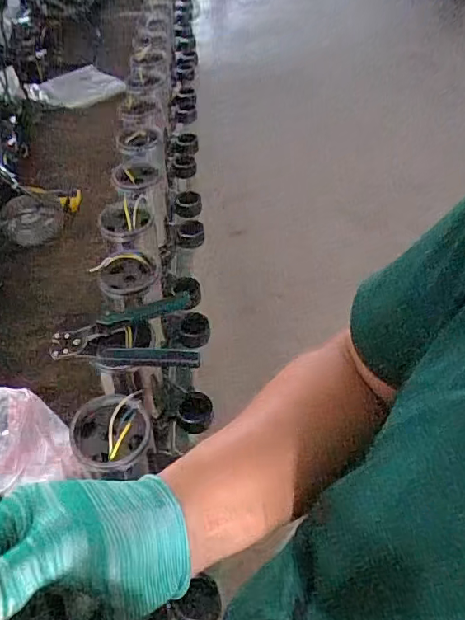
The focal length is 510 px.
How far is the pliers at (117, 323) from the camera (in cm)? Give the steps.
Edges: (50, 354), (190, 295)
Real size across the view ≈ 18.6 cm
Apparent size = sqrt((190 - 50)^2 + (354 - 295)^2) = 152 px
Distance from the camera = focal length * real size / apparent size = 510 * 18.6 / 152 = 62.4 cm
